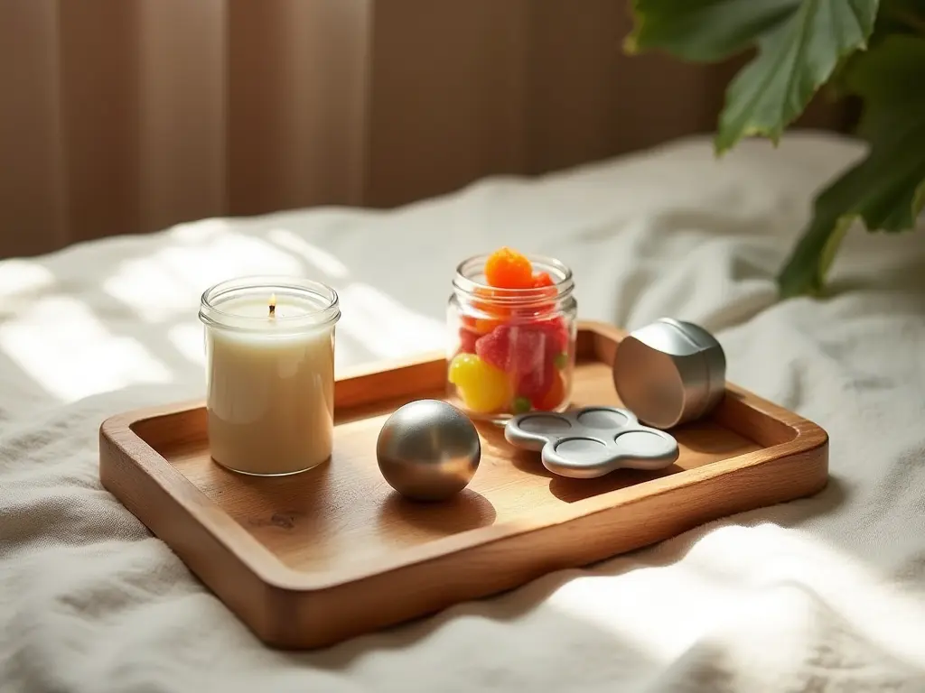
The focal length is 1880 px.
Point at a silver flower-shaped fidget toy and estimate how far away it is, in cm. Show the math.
Location: (591, 441)
Edge pixels: (504, 432), (678, 451)
Apparent size = √((678 - 504)² + (451 - 432)²) = 175 px
True size ≈ 8.6 cm
Depth = focal length × true size / apparent size = 1880 × 8.6 / 175 = 92.4 cm
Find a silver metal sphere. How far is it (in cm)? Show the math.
Location: (428, 450)
Edge pixels: (376, 446), (481, 455)
Apparent size = √((481 - 376)² + (455 - 446)²) = 105 px
True size ≈ 4.9 cm
Depth = focal length × true size / apparent size = 1880 × 4.9 / 105 = 87.7 cm
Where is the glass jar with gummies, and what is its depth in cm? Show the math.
Location: (509, 335)
Edge pixels: (502, 421), (517, 252)
Apparent size = √((517 - 502)² + (421 - 252)²) = 170 px
True size ≈ 8.9 cm
Depth = focal length × true size / apparent size = 1880 × 8.9 / 170 = 98.4 cm
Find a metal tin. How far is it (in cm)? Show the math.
Location: (669, 373)
Edge pixels: (613, 377), (725, 369)
Apparent size = √((725 - 613)² + (377 - 369)²) = 112 px
True size ≈ 5.8 cm
Depth = focal length × true size / apparent size = 1880 × 5.8 / 112 = 97.4 cm
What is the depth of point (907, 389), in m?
1.044
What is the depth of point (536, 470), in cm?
92.8
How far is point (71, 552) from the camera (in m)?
0.855
